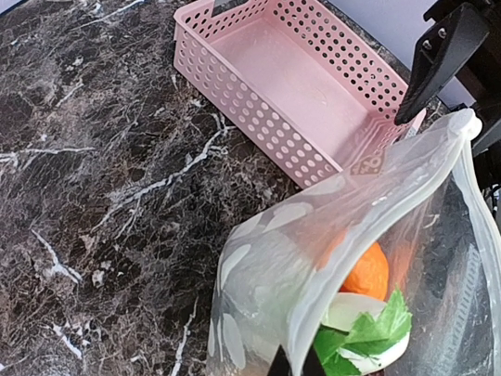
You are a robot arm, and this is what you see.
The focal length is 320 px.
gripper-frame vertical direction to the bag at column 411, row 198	Up
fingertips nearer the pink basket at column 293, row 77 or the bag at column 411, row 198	The bag
